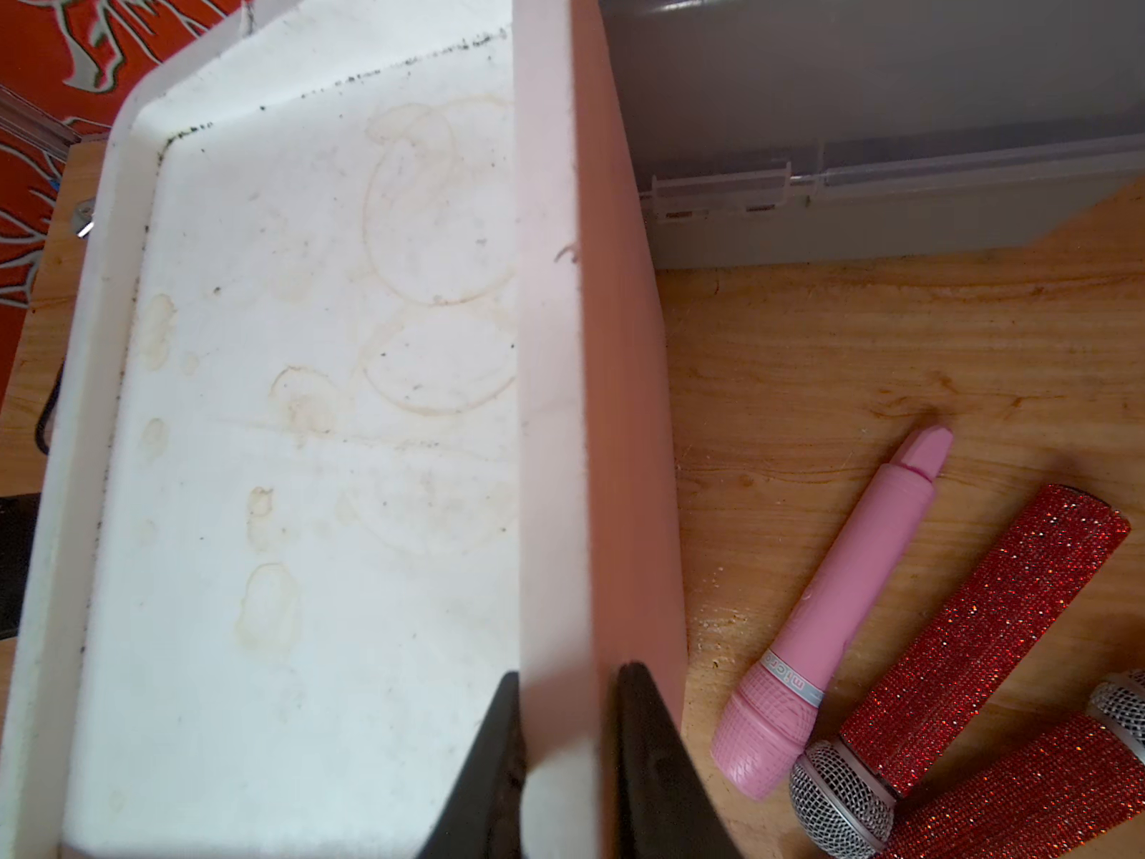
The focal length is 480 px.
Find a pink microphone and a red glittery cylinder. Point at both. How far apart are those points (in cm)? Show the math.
Pink microphone: at (771, 708), depth ≈ 27.9 cm
Red glittery cylinder: at (1068, 532), depth ≈ 25.9 cm
Gap in the image plane ≈ 18.2 cm
Depth gap = 27.9 − 25.9 = 2.0 cm
Straight-line distance = √(gap in the image plane² + depth gap²) = √(18.2² + 2.0²) = 18.3 cm
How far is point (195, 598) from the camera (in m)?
0.14
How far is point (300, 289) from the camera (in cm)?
15.0
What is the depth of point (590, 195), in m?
0.10
